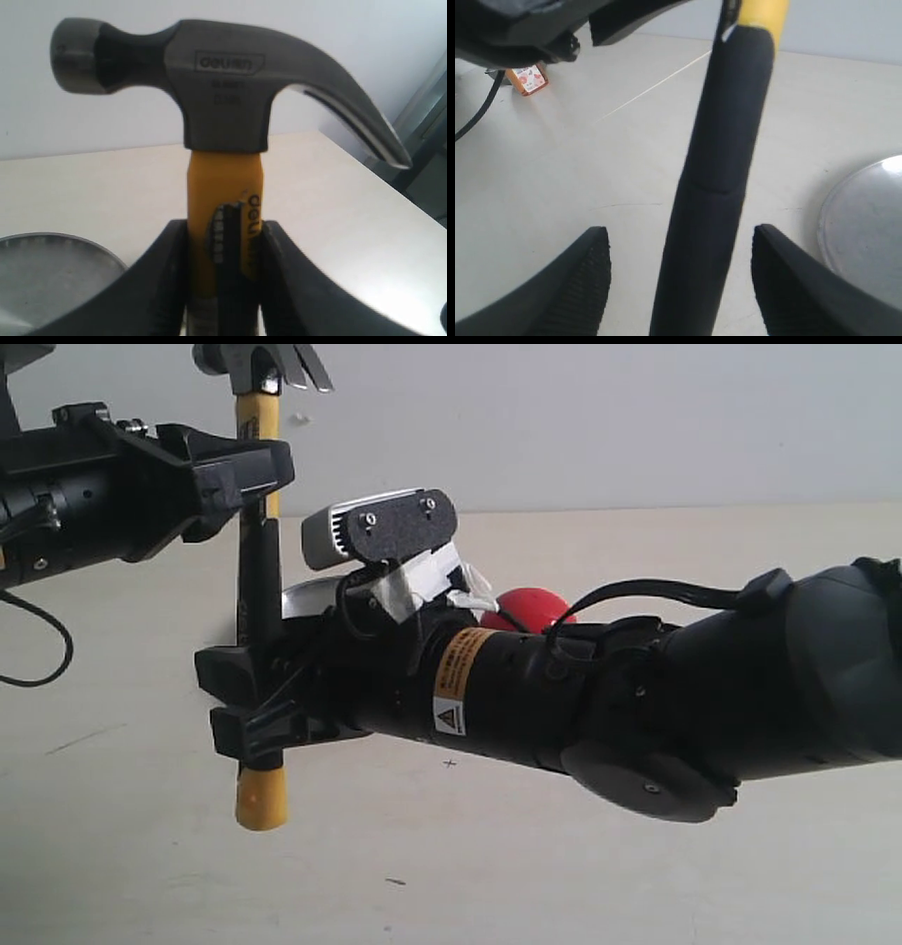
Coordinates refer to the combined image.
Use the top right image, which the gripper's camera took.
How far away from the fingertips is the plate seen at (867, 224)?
0.254 m.
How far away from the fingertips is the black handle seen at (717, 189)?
0.042 m.
